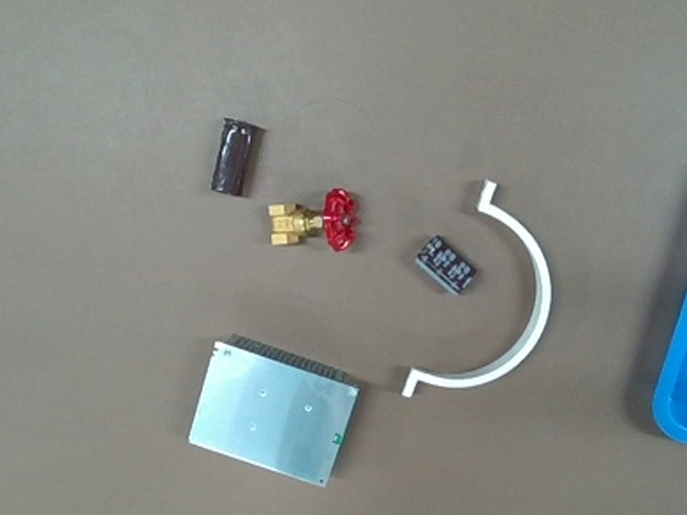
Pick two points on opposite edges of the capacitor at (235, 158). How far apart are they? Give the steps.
True span ≈ 6.1 cm
Endpoints: (226, 194), (244, 123)
Apparent span = √((244 − 226)² + (194 − 123)²) = 73 px
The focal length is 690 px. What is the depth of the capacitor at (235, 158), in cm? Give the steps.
Distance from the camera = focal length × true span / apparent span = 690 × 6.1 / 73 = 57.7 cm
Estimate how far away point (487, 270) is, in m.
0.599
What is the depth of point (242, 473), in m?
0.651
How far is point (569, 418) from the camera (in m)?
0.619
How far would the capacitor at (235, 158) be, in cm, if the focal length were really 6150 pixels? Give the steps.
Distance from the camera = focal length × true span / apparent span = 6150 × 6.1 / 73 = 513.9 cm
